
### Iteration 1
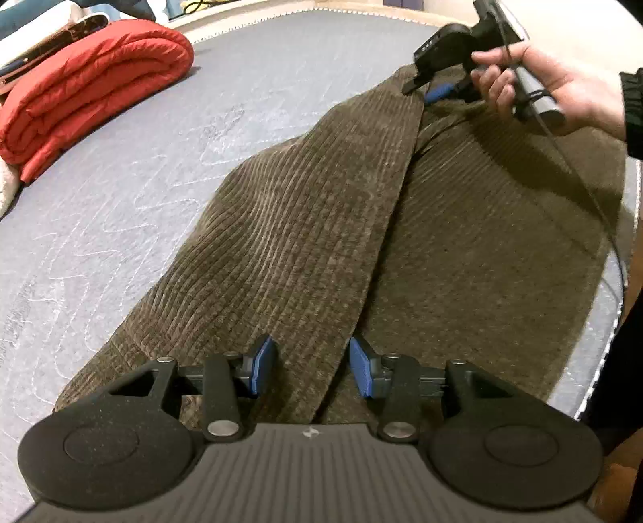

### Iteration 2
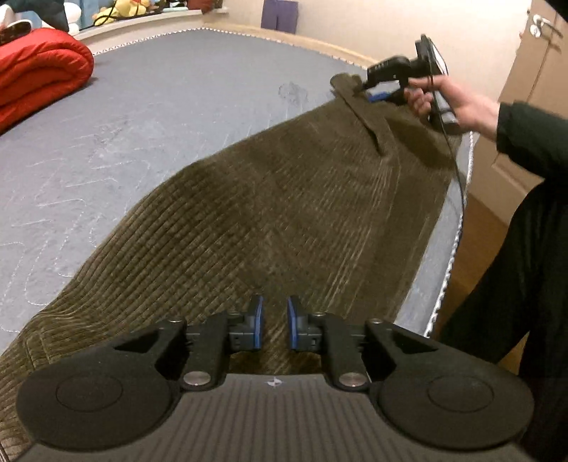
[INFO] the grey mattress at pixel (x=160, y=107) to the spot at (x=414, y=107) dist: 45.8 cm
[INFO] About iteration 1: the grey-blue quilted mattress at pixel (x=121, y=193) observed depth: 33.9 cm
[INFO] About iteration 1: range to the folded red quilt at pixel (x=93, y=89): 46.3 cm
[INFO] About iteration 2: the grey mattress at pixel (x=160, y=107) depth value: 42.7 cm
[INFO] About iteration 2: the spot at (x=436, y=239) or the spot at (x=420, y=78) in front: the spot at (x=436, y=239)
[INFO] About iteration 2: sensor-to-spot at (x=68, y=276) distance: 19.6 cm
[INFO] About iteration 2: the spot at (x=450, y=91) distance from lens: 28.9 cm
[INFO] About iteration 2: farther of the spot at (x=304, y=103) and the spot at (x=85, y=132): the spot at (x=304, y=103)
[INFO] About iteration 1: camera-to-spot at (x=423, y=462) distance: 4.8 cm
